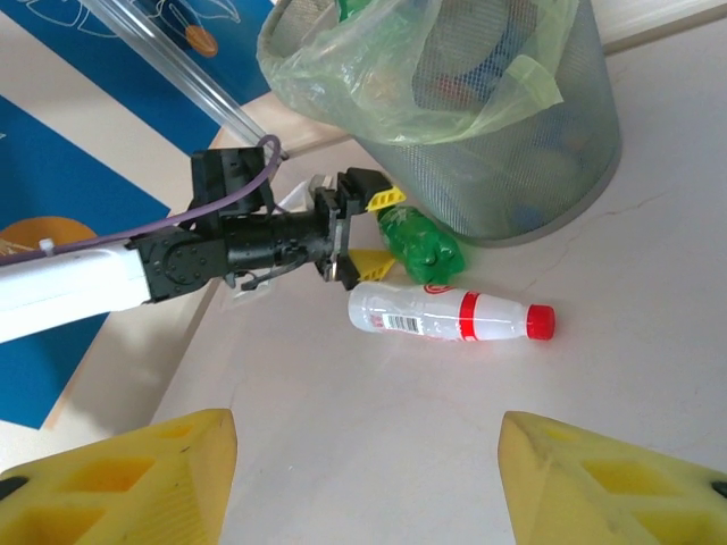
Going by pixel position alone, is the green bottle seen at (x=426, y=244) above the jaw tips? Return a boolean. true
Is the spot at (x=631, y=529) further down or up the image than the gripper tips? down
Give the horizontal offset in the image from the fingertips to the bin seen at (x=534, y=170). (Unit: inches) right: 5.5 in
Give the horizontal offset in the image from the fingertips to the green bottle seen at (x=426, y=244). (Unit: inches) right: 2.5 in
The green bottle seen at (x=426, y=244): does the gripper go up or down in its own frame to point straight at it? down
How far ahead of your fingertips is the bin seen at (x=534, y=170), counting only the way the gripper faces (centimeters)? 30.0 cm
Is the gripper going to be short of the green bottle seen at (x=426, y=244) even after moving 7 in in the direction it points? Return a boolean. true
